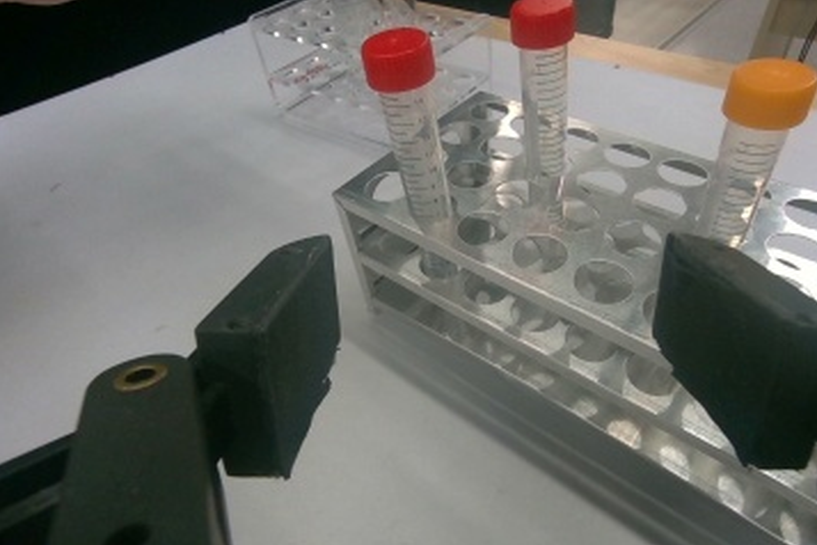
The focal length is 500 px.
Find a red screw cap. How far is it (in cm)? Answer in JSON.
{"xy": [397, 49], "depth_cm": 14.2}
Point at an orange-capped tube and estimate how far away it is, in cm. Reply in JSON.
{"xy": [774, 83], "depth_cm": 12.8}
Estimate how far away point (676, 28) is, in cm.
224.4
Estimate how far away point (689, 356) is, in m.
0.09
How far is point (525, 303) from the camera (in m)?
0.19
